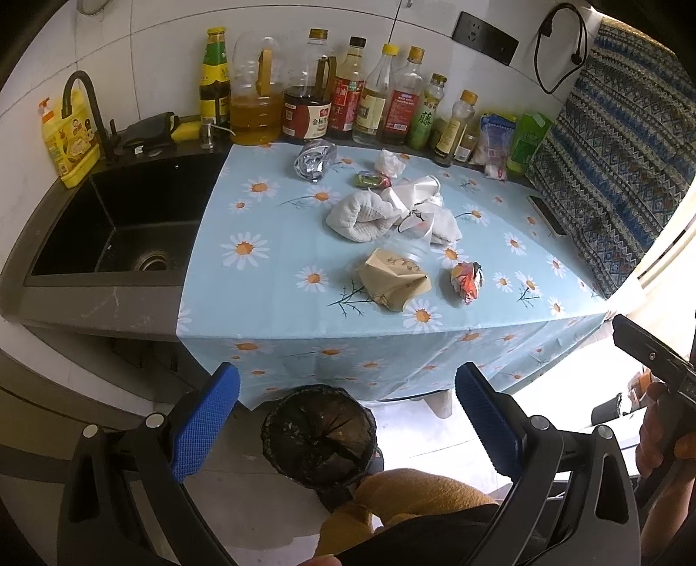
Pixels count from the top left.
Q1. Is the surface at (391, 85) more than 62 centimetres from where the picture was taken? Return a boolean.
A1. False

